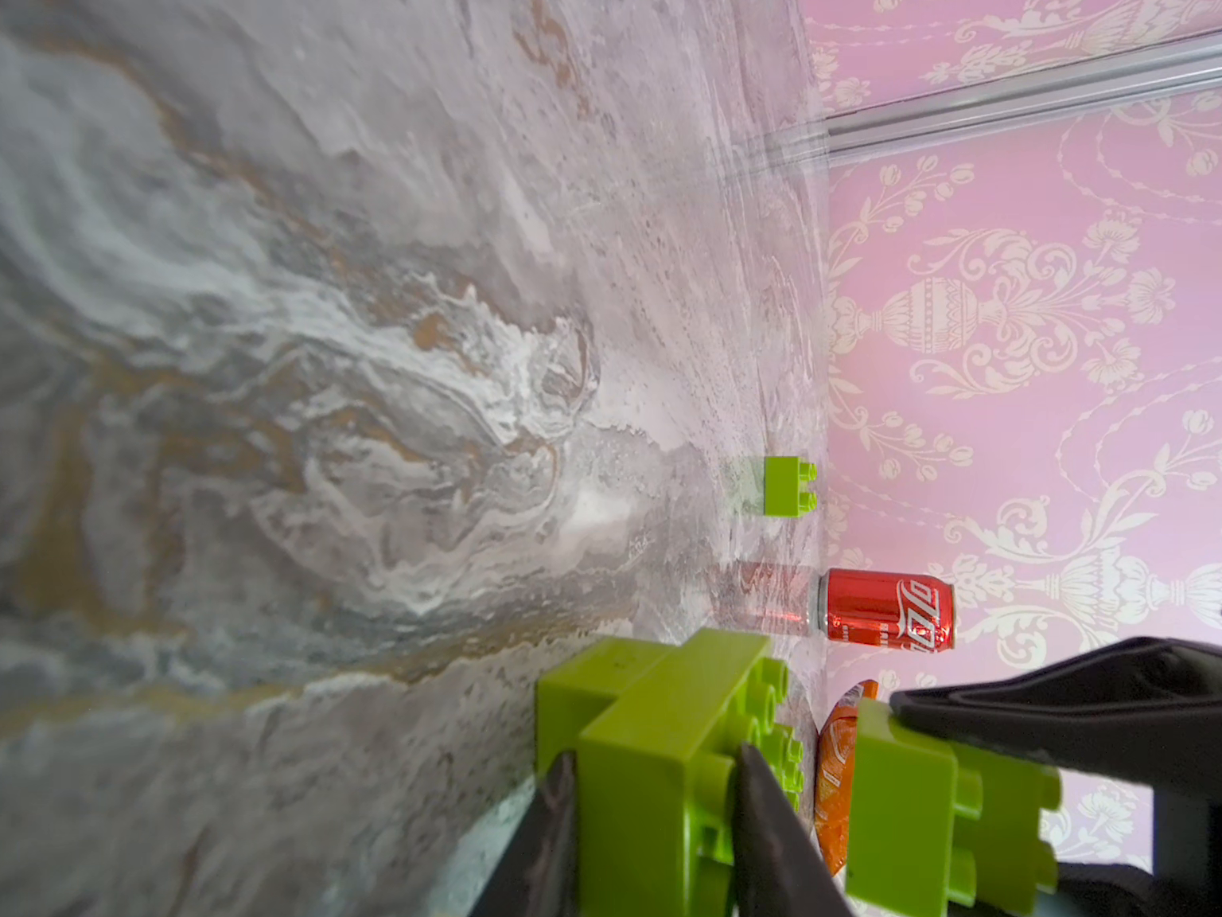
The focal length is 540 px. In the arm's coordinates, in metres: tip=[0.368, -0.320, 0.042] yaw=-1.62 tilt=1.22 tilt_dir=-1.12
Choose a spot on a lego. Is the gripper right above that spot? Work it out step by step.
Lego: pixel (788, 471)
Going straight down, the gripper lands at: (523, 740)
Error right in the image ≈ 0.215 m
Error up in the image ≈ 0.048 m
Image right, in the arm's axes = (cos(yaw), sin(yaw)) = (cos(-1.62), sin(-1.62)) = (-0.049, -0.999)
Image up, in the arm's axes = (-sin(yaw), cos(yaw)) = (0.999, -0.049)
Move = error right · image right + error up · image up = 0.215 · (-0.049, -0.999) + 0.048 · (0.999, -0.049) = (0.037, -0.217) m
Target = tip + move = (0.368, -0.320) + (0.037, -0.217) = (0.405, -0.537) m
Distance to move = √(0.037² + (-0.217)²) = 0.220 m
Lined up (within 0.02 m)? 0.220 ≥ 0.02, so no
